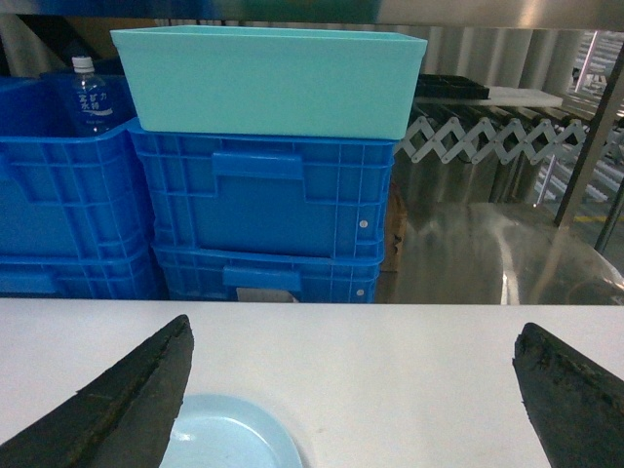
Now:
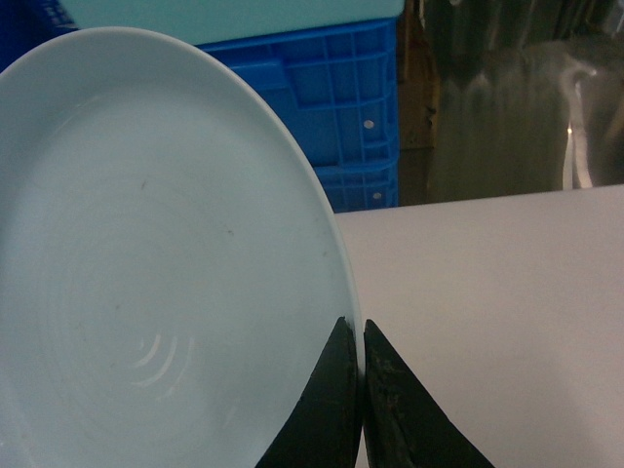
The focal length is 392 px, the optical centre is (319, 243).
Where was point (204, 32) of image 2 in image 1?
[242, 125]
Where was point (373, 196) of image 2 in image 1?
[357, 292]
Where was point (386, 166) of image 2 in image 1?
[373, 263]
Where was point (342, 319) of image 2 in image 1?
on the gripper
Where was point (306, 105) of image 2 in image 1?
[313, 199]
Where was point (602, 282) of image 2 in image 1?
hidden
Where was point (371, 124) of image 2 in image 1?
[366, 224]
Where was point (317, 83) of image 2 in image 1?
[326, 181]
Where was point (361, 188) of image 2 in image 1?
[347, 283]
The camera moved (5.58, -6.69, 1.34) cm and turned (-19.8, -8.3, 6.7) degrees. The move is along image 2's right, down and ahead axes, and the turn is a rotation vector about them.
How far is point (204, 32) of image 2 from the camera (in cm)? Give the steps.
Match in image 1: (242, 125)
Lens distortion: small
Corrected for the turn = (242, 125) rotated by (19.8, 8.3, -6.7) degrees = (267, -33)
Parallax in y = -33 − 32 = -65 px
Pixels from centre = -33 − 243 = -276 px
Depth = (focal length × move down − pixels from centre × move ahead) ÷ parallax = (392 × (-6.69) − (-276) × 1.34) ÷ (-65) = (-2622.48 − (-369.84)) ÷ (-65) = -2252.64 ÷ (-65) = 34.7 cm
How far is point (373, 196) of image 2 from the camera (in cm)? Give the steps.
Match in image 1: (357, 292)
Lens distortion: small
Corrected for the turn = (357, 292) rotated by (19.8, 8.3, -6.7) degrees = (415, 146)
Parallax in y = 146 − 196 = -50 px
Pixels from centre = 146 − 243 = -97 px
Depth = (focal length × move down − pixels from centre × move ahead) ÷ parallax = (392 × (-6.69) − (-97) × 1.34) ÷ (-50) = (-2622.48 − (-129.98)) ÷ (-50) = -2492.5 ÷ (-50) = 49.9 cm
